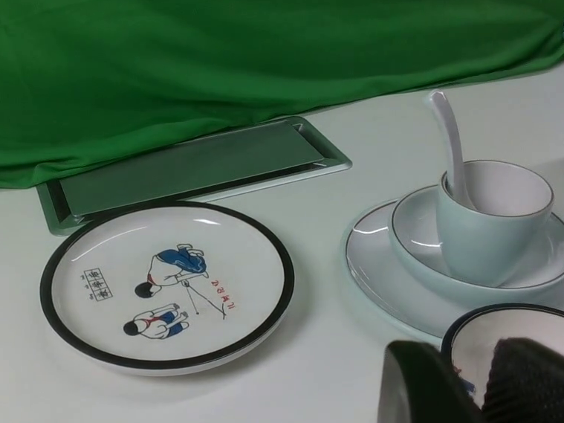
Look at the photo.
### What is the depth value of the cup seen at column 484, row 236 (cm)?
Roughly 45.0 centimetres

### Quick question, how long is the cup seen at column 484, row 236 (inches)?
Roughly 3.6 inches

